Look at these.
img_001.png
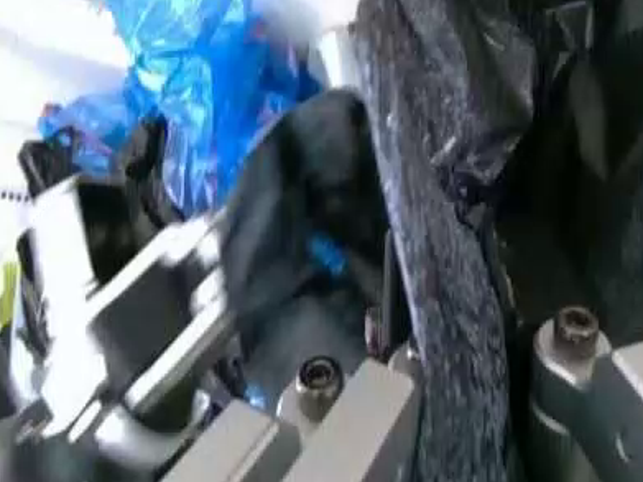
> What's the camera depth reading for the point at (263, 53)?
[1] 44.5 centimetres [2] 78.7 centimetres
[2] 78.7 centimetres
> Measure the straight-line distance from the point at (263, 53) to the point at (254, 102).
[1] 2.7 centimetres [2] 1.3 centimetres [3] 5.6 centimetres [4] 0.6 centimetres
[3] 5.6 centimetres
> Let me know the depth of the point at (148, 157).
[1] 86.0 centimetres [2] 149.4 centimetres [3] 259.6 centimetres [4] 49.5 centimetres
[1] 86.0 centimetres
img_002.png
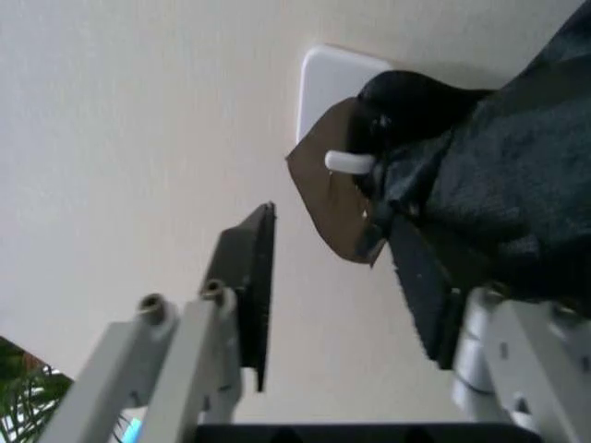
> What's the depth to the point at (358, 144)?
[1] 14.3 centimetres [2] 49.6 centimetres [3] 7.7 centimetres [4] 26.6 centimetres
[1] 14.3 centimetres
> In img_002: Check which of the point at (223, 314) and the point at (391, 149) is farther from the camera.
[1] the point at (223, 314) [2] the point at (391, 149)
[2] the point at (391, 149)
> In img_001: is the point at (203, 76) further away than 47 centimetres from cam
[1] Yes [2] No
[1] Yes
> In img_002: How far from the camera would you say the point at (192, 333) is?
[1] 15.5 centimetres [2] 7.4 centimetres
[2] 7.4 centimetres
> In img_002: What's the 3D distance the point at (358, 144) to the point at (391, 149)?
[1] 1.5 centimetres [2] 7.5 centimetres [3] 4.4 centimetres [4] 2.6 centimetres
[1] 1.5 centimetres
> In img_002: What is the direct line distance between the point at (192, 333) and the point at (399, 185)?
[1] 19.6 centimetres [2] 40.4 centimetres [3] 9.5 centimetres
[3] 9.5 centimetres
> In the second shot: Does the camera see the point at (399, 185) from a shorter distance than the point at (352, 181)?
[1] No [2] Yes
[2] Yes
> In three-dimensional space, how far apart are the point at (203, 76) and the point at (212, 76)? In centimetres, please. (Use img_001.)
1.3 centimetres
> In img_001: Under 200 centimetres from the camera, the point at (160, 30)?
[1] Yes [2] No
[1] Yes
